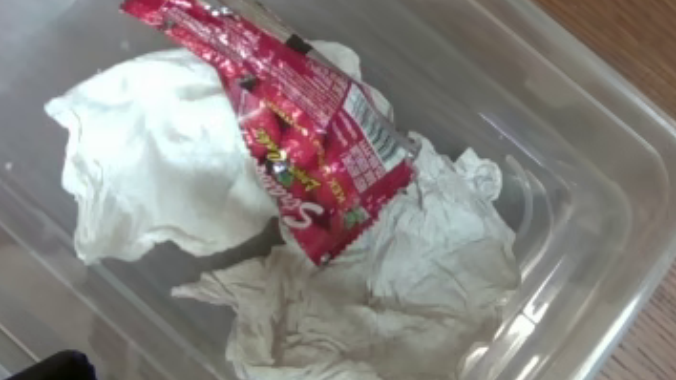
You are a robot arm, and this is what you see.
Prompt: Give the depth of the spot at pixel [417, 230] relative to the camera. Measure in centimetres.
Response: ~26.2 cm

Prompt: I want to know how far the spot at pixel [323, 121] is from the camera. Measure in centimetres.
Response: ~25.1 cm

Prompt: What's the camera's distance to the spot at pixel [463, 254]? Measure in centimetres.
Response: ~26.2 cm

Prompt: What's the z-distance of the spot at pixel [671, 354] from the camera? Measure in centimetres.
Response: ~26.9 cm

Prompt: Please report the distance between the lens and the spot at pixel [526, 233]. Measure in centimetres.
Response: ~27.5 cm

